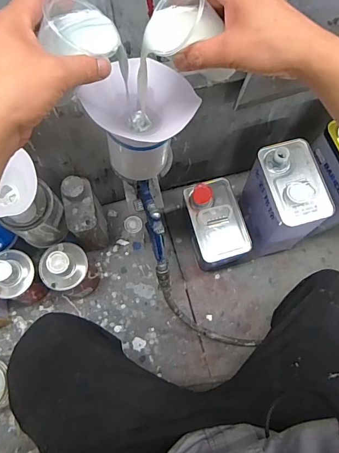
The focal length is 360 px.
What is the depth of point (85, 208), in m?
0.787
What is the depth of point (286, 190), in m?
0.756
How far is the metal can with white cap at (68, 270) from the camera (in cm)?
79.9
